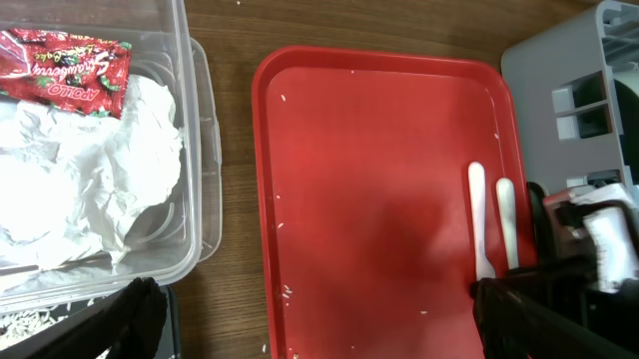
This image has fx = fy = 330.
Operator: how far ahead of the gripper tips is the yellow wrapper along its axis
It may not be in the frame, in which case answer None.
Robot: None
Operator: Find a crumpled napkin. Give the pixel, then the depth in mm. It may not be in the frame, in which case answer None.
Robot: x=91, y=170, 205 mm
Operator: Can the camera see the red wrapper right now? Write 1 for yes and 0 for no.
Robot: 1
